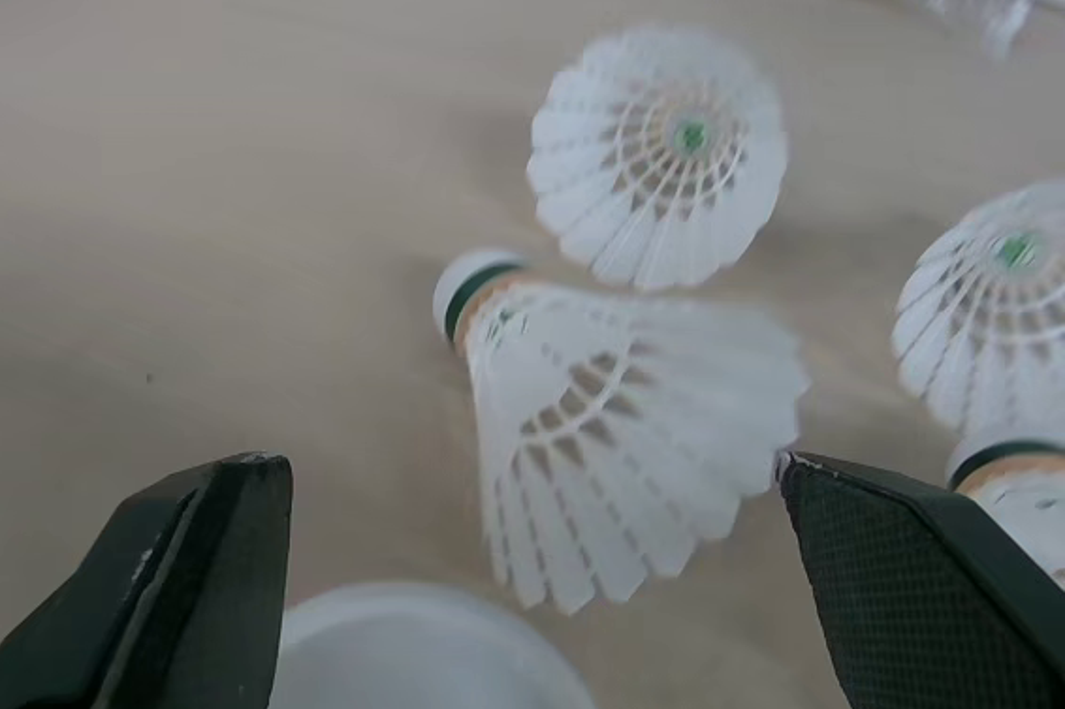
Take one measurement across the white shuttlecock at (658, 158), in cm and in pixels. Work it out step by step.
True size ~ 7.6 cm
Endpoints: (532, 142), (780, 174)
Apparent size = sqrt((780 - 532)**2 + (174 - 142)**2) = 250 px
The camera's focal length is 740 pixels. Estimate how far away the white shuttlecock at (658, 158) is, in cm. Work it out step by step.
Depth = focal length * true size / apparent size = 740 * 7.6 / 250 = 22.5 cm
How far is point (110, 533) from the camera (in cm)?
6.8
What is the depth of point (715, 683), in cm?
12.5
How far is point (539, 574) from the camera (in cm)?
14.3
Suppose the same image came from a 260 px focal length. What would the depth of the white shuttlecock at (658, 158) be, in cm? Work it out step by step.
Depth = focal length * true size / apparent size = 260 * 7.6 / 250 = 7.9 cm
